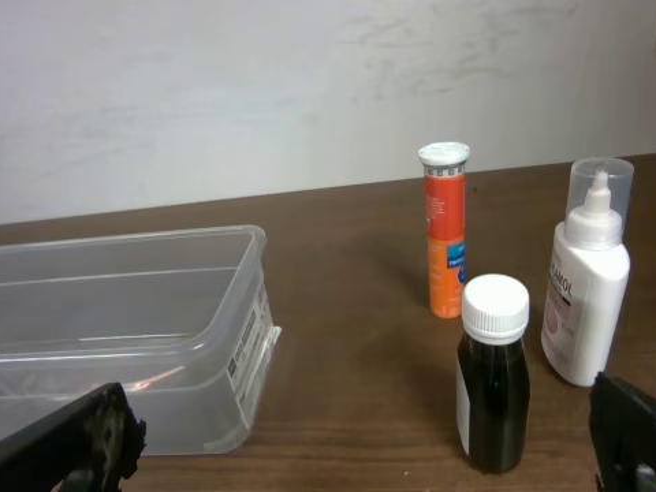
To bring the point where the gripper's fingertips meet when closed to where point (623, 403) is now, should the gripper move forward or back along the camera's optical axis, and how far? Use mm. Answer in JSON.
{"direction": "back", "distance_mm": 19}

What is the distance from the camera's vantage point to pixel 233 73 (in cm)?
57.1

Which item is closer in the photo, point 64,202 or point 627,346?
point 627,346

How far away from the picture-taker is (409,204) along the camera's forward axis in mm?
544

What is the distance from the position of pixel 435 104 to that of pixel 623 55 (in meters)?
0.229

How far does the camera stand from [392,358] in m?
0.329

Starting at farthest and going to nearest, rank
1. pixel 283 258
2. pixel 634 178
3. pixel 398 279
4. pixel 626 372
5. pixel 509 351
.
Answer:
pixel 634 178, pixel 283 258, pixel 398 279, pixel 626 372, pixel 509 351

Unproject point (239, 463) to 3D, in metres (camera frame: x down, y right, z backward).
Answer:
(0.136, -0.055, -0.277)

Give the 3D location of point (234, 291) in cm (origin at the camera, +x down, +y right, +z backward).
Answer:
(2.7, -5.5, -26.5)

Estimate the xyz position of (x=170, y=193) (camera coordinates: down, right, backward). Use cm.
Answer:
(-7.8, -23.4, -66.6)

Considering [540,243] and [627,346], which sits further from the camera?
[540,243]

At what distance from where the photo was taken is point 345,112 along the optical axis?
586 mm

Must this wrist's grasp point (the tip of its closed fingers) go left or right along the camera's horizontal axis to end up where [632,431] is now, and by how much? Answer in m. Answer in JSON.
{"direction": "right", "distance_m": 0.049}

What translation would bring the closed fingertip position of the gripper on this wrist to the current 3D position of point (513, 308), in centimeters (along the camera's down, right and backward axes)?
(-0.7, 8.0, -10.1)

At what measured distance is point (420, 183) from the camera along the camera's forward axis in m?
0.599

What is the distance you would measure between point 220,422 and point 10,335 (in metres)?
0.251

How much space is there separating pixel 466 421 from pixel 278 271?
0.267 meters

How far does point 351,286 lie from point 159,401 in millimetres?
205

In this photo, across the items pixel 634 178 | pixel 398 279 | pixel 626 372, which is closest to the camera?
pixel 626 372

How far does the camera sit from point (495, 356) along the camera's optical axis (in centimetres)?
20.5

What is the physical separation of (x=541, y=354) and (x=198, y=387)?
0.232 metres

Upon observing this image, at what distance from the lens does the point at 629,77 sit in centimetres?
53.1

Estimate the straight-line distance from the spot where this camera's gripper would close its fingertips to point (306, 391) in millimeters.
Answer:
234

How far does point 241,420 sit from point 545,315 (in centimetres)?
20.9

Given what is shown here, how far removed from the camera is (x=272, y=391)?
12.72 inches

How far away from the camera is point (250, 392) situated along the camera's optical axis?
0.953ft
